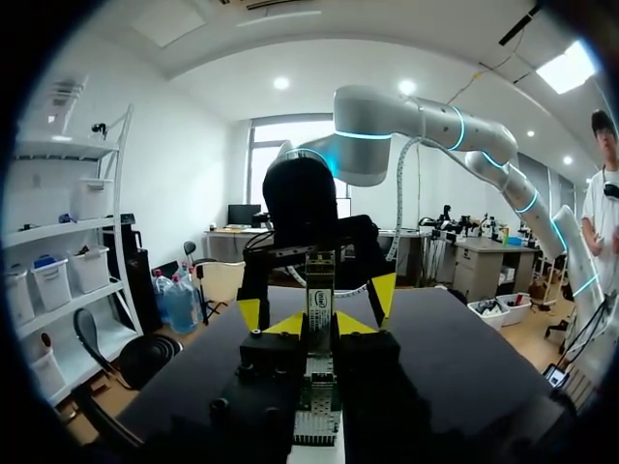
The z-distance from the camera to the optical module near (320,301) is 10.5 cm.
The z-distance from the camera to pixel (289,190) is 17.7 cm.
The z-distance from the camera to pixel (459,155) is 242.5 cm.
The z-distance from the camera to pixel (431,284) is 226.1 cm.
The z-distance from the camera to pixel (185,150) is 200.4 cm.
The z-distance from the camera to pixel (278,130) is 305.7 cm.
